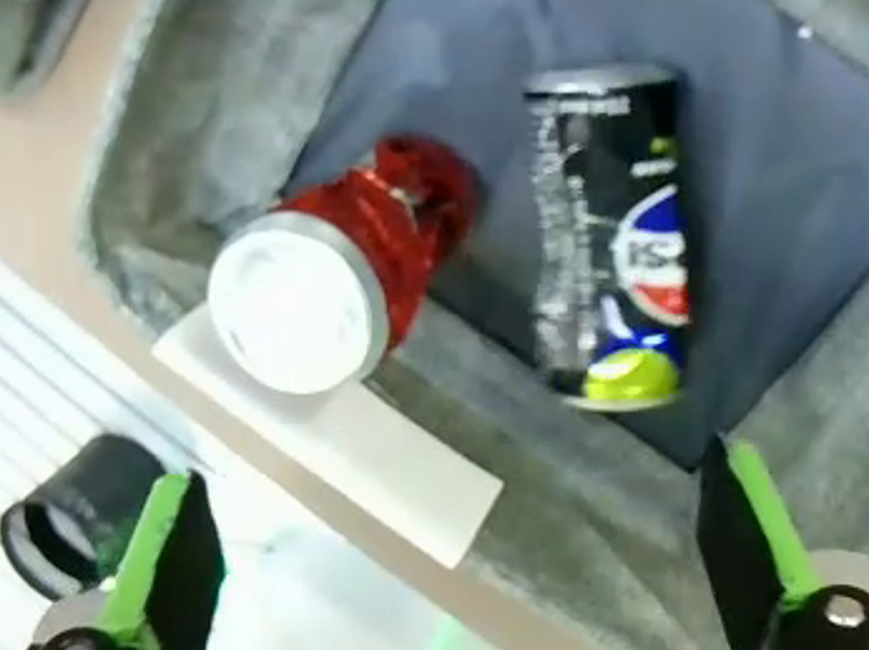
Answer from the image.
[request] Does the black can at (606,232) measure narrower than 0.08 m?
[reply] yes
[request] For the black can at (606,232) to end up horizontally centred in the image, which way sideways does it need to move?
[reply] left
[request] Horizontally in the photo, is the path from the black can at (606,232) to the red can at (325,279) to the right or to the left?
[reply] left
